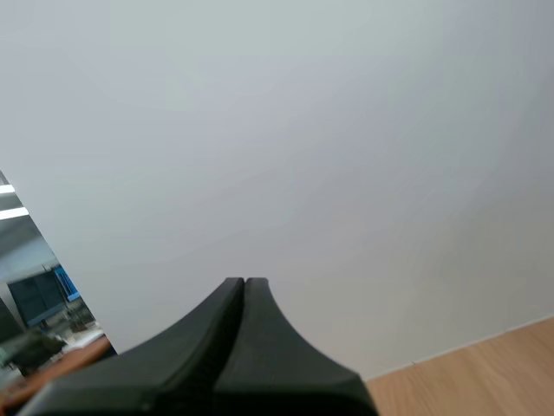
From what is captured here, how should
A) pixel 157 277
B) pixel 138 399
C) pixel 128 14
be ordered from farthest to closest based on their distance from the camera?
pixel 157 277 → pixel 128 14 → pixel 138 399

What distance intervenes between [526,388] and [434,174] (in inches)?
10.76

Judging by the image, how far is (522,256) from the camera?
0.454m

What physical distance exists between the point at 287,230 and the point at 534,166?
0.340 meters

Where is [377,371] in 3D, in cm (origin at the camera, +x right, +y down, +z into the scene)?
(15.7, 25.5, 52.0)

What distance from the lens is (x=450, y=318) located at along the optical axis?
1.594ft

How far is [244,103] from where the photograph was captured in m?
0.464

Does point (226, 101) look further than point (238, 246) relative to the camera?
No

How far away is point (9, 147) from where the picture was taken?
0.522m

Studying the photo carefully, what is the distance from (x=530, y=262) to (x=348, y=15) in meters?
0.412

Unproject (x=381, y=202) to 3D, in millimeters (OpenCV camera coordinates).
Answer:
(147, -8, 470)

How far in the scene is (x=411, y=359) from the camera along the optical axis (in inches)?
19.96

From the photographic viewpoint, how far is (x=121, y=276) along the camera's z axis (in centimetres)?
54.8

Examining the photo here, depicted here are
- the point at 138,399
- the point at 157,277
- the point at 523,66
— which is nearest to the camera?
the point at 138,399

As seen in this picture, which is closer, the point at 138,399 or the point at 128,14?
the point at 138,399

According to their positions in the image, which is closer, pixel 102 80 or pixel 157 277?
pixel 102 80

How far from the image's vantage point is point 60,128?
504 millimetres

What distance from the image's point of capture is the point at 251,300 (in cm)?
10.3

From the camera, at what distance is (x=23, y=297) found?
1556mm

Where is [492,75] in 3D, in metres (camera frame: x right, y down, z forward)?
(0.275, -0.169, 0.420)

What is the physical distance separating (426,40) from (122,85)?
414mm

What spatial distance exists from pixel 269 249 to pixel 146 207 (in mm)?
197

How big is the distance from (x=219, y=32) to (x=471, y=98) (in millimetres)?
341
